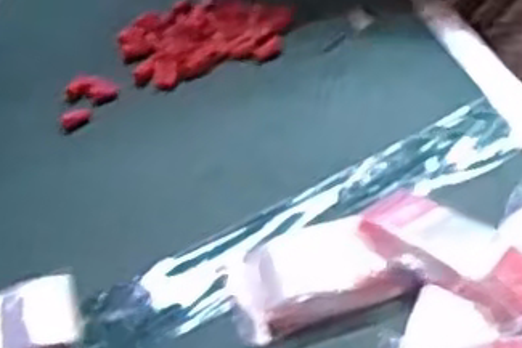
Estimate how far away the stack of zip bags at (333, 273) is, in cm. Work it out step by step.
Opposite edges: (241, 332), (408, 272)
Real span ≈ 11.6 cm
Span in pixels = √((408 - 241)² + (332 - 272)²) = 177 px
Focal length ≈ 1020 px
Distance from the camera = focal length × real span / span in pixels = 1020 × 11.6 / 177 = 66.8 cm
